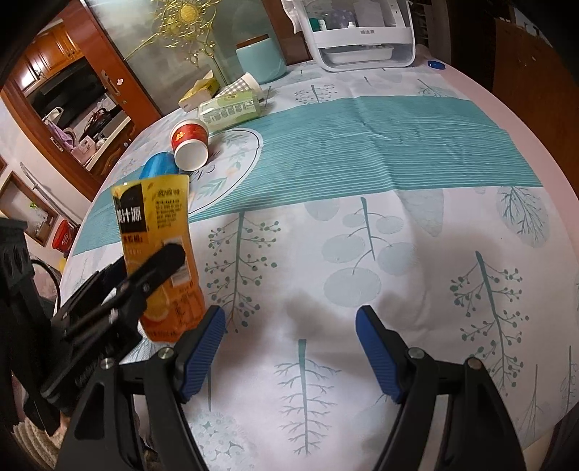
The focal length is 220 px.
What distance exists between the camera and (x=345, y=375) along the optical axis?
13.5 centimetres

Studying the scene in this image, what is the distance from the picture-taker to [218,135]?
0.357 metres

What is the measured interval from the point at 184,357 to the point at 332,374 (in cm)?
10.8

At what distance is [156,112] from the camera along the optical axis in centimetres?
62.8

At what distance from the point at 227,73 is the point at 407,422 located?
86.7cm

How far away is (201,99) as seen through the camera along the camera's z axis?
0.502m

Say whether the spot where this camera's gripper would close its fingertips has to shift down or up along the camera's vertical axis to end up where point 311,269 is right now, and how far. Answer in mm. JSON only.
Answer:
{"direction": "up", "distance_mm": 20}

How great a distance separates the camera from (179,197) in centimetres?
13.5

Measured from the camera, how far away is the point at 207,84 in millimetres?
493

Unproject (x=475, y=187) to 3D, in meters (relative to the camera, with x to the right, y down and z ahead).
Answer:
(0.196, -0.065, 0.167)

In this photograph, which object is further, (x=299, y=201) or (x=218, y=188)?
(x=218, y=188)

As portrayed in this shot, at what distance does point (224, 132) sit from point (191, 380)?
40.2 centimetres

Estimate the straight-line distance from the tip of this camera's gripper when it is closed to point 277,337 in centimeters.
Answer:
4.7

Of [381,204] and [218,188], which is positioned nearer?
[381,204]

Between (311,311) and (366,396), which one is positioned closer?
(366,396)

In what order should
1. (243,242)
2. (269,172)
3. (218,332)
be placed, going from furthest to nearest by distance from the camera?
(269,172) → (243,242) → (218,332)

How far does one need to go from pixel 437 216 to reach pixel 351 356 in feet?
0.469

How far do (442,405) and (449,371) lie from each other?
83mm

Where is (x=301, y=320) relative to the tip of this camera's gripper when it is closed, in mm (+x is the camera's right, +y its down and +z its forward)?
(8, 18, 35)

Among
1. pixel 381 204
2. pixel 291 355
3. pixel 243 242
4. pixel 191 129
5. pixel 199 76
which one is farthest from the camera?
pixel 199 76

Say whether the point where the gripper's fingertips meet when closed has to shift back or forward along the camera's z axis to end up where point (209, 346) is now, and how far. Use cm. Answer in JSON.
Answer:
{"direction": "back", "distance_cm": 3.7}

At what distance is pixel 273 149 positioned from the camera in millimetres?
279

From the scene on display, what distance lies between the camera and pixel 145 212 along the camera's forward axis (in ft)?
0.388

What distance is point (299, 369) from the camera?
14.6 cm

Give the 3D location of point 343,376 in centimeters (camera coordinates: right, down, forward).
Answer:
(3.7, 8.9, 13.5)

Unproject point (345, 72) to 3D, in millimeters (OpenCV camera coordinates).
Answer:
(126, -403, 374)

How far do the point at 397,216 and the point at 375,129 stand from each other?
5.74 inches
